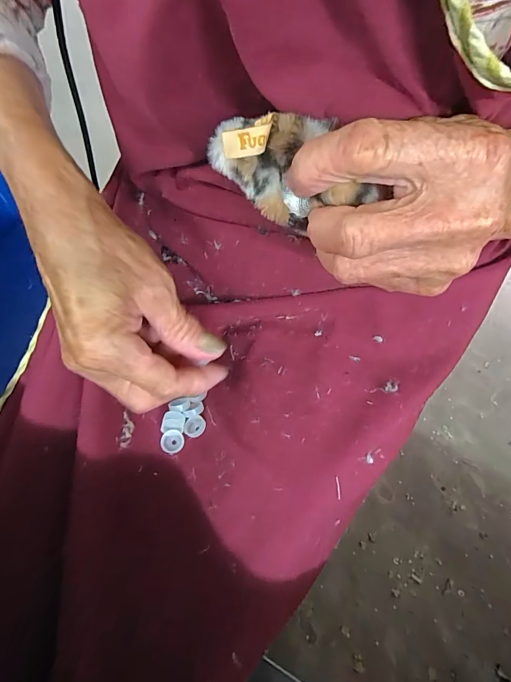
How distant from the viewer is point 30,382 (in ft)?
0.81

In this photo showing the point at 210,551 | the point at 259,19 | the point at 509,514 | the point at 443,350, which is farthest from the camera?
the point at 509,514

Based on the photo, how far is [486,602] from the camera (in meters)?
0.73

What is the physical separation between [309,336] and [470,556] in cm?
80.0

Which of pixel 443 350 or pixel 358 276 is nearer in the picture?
pixel 358 276

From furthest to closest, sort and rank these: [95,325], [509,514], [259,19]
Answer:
[509,514] → [95,325] → [259,19]

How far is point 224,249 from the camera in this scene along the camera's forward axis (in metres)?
0.25

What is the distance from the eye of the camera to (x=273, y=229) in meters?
0.23

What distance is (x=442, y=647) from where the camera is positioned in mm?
699

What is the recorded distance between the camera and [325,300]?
0.800 ft

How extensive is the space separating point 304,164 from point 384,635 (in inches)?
34.92

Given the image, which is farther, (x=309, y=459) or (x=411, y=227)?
(x=309, y=459)

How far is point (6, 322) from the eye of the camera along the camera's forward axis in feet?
3.28

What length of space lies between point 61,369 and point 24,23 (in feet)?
0.69

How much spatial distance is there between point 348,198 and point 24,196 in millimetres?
159

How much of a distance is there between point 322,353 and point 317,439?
5.9 centimetres

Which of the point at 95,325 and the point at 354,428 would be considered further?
the point at 354,428

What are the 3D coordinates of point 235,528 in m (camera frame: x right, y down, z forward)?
(-0.012, 0.110, 0.211)

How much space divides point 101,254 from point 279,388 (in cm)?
13.5

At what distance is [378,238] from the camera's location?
0.456ft

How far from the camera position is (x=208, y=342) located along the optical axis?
0.684 ft

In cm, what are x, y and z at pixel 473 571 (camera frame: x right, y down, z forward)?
(45.5, 48.1, 75.1)

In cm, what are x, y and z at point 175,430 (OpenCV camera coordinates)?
(-6.0, 6.7, 27.1)
